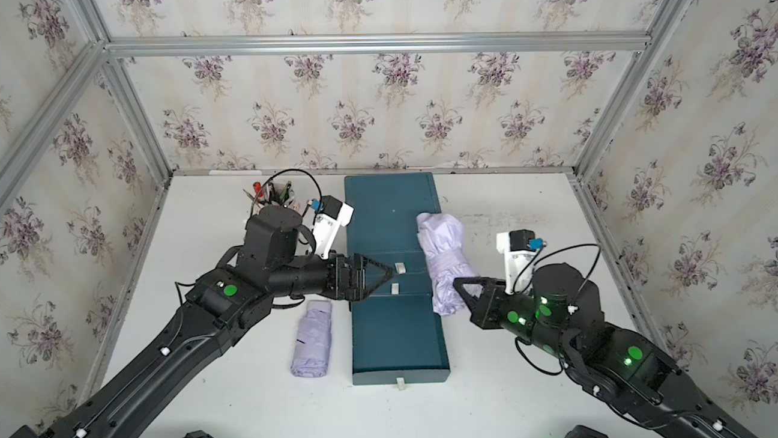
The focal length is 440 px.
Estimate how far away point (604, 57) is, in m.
1.024
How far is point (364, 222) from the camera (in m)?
0.833
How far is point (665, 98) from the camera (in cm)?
97.3
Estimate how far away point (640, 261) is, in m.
1.057
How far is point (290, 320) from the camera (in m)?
0.941
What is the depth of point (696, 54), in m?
0.901
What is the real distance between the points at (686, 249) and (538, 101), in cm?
47.1
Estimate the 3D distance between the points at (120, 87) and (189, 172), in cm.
30.2
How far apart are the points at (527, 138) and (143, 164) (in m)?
1.045
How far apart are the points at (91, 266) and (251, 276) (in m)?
0.596
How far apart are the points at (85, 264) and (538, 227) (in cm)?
105.1
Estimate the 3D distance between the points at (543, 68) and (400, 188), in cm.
49.1
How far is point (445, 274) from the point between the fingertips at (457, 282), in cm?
2.3
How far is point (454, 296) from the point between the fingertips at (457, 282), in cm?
2.9
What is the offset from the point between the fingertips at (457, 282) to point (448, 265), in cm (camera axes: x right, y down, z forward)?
-1.5, -2.6, 0.0
